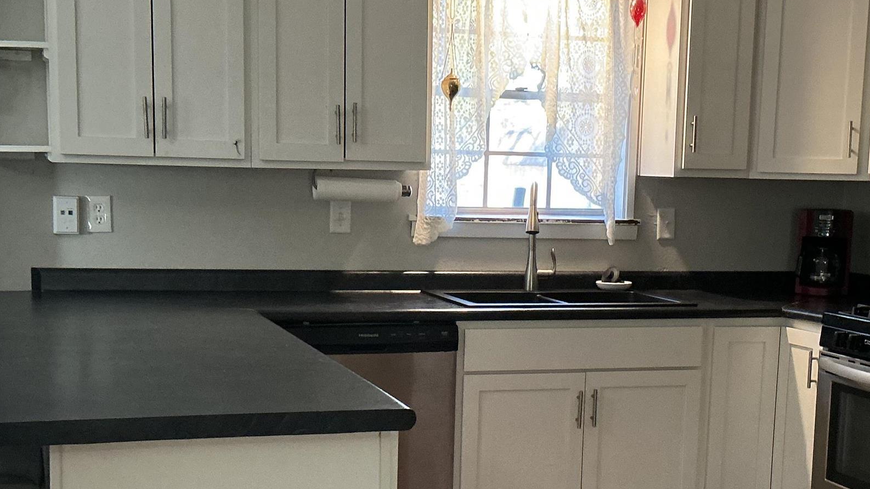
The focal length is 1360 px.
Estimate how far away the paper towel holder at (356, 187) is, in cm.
477.2
